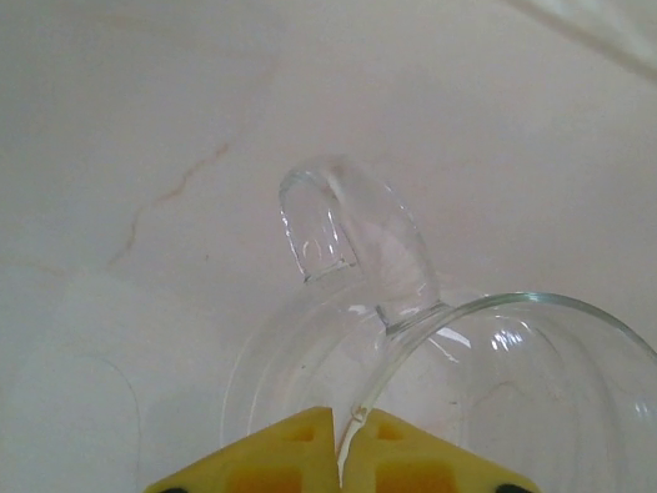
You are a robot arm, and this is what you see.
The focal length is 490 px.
Looking through the camera, the surface at x=269, y=247 is about 0.27 metres away.
The surface at x=227, y=45 appears at a camera distance of 0.31 metres.
Along the camera's viewing axis, the surface at x=219, y=246 is 0.27 metres out.
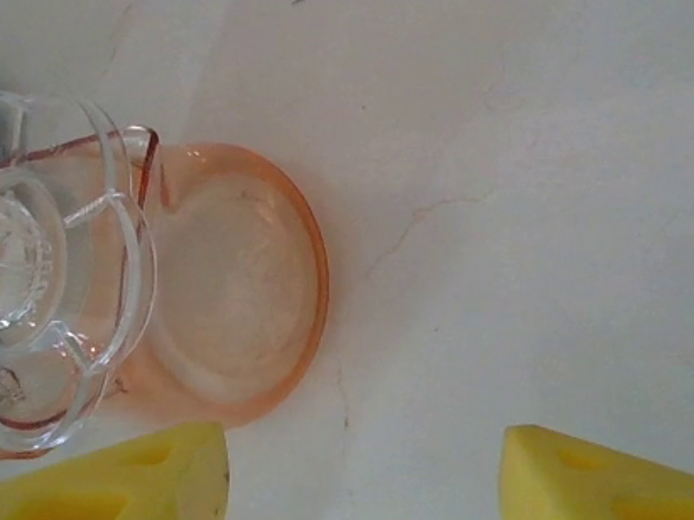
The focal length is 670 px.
Looking through the camera, the surface at x=59, y=279 is about 0.17 metres away.
The surface at x=368, y=427 appears at a camera distance of 0.23 metres.
Along the camera's viewing axis, the surface at x=205, y=443 is 0.08 metres out.
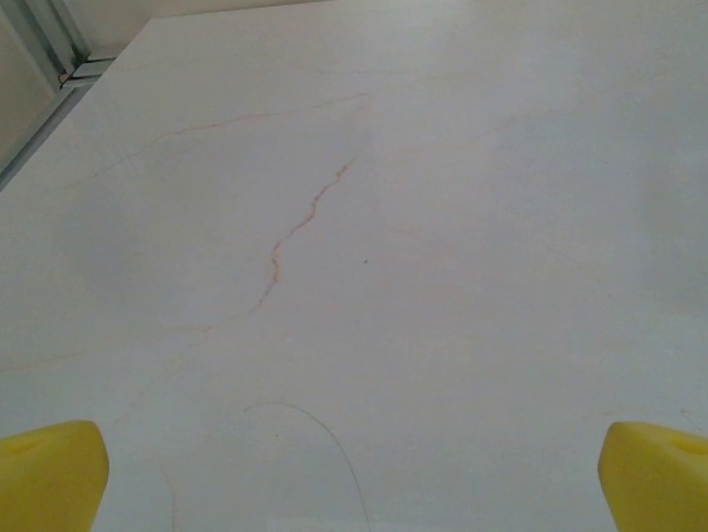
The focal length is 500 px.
Looking through the camera, the surface at x=158, y=112 is about 0.32 metres away.
The surface at x=68, y=485 appears at a camera distance of 0.08 metres.
Along the camera's viewing axis, the surface at x=150, y=329 is 0.20 metres out.
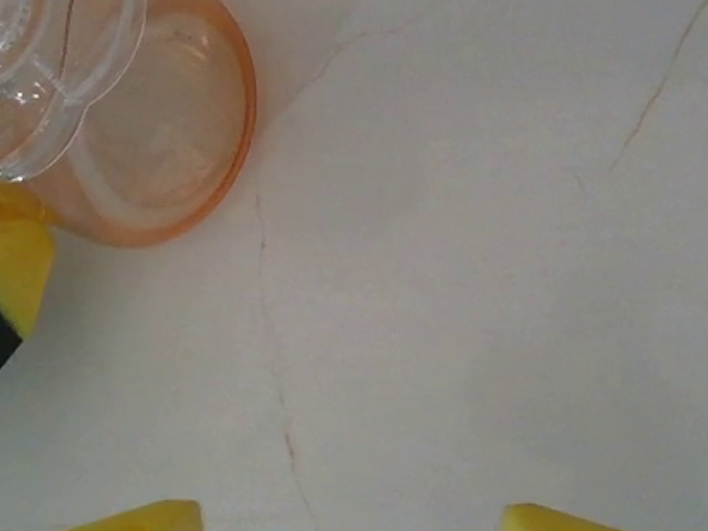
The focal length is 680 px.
Looking through the camera, the surface at x=224, y=23 is about 0.26 metres away.
The surface at x=62, y=26 appears at a camera distance of 0.18 metres.
Along the camera's viewing axis, the surface at x=189, y=81 is 0.26 metres out.
